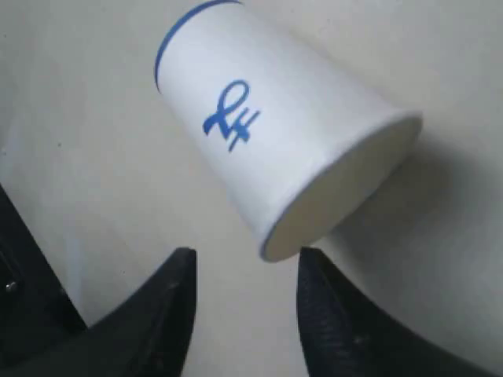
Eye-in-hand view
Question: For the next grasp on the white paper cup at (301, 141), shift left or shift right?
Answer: Right

